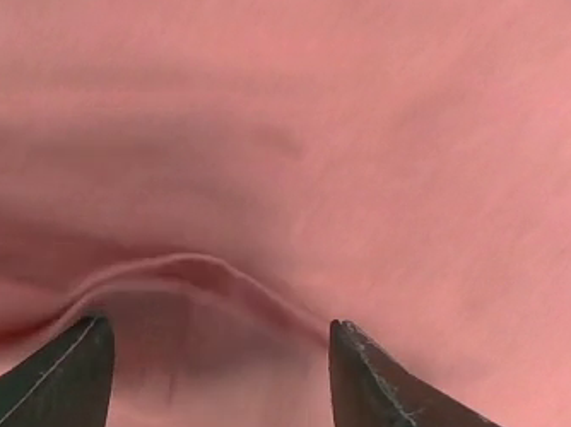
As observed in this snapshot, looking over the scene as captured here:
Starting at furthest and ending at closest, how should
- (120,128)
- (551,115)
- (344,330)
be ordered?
(551,115) → (120,128) → (344,330)

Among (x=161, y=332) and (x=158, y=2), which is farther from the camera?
(x=161, y=332)

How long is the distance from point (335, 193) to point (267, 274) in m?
0.03

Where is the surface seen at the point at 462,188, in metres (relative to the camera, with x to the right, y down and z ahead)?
(0.049, -0.007, 0.186)

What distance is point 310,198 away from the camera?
175 mm

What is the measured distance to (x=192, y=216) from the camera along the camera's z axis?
16.8cm

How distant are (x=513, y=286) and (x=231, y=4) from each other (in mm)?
118

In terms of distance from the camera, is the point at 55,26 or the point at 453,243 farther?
the point at 453,243

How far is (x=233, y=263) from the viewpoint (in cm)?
17.5

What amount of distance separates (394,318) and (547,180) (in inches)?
2.32

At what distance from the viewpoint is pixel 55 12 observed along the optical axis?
0.471 ft

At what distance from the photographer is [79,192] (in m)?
0.16

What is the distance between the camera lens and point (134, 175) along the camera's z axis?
0.16m

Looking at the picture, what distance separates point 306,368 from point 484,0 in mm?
109

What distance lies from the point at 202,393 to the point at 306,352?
3.1 cm

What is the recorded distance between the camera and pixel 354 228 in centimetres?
18.2

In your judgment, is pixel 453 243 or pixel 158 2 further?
pixel 453 243

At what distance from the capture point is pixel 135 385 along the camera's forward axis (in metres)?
0.18

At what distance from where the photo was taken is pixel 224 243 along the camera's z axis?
173mm

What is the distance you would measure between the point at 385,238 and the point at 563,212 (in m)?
0.06

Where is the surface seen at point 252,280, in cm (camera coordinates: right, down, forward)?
(-0.9, 1.8, 17.8)

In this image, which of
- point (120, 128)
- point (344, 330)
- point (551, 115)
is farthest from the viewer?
point (551, 115)

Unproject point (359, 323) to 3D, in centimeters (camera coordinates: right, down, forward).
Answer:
(2.1, 3.2, 19.3)
